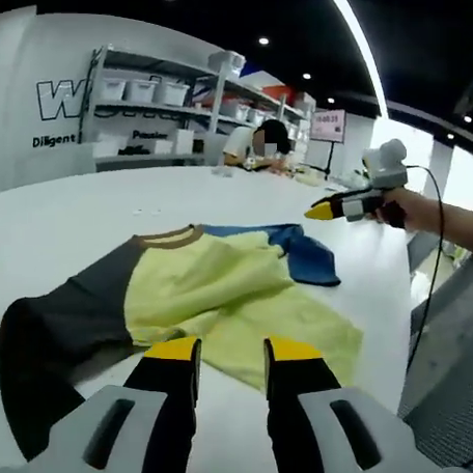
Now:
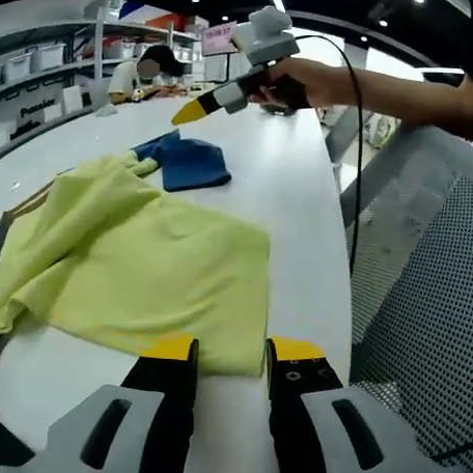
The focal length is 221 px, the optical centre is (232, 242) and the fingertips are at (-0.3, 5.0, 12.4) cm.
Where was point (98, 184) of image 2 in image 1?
[250, 261]
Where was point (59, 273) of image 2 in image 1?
[213, 320]
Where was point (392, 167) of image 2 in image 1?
[455, 292]
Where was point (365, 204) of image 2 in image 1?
[429, 320]
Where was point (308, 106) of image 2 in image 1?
[403, 227]
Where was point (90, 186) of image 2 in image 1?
[243, 259]
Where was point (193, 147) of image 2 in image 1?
[314, 248]
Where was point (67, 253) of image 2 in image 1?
[219, 306]
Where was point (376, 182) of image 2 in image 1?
[440, 304]
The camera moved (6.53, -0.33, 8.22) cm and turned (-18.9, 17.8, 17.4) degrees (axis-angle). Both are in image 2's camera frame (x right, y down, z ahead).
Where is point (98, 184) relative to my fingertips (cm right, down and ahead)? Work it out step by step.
Match in image 1: (250, 261)
Lens distortion: too large to triangulate
Estimated depth: about 18.3 cm
Right of the camera: about -13.2 cm
Down from the camera: about -5.7 cm
From the fingertips = (right, down, depth) - fingertips = (-13.2, -5.7, 18.3) - (-0.3, 5.0, 12.4) = (-12.9, -10.7, 5.9) cm
Would the fingertips close on that exact spot? no
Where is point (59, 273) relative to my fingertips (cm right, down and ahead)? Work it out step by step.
Match in image 1: (213, 320)
Lens distortion: too large to triangulate
Estimated depth: about 13.5 cm
Right of the camera: about -13.8 cm
Down from the camera: about 2.5 cm
From the fingertips = (right, down, depth) - fingertips = (-13.8, 2.5, 13.5) - (-0.3, 5.0, 12.4) = (-13.5, -2.5, 1.1) cm
Would the fingertips close on that exact spot? no
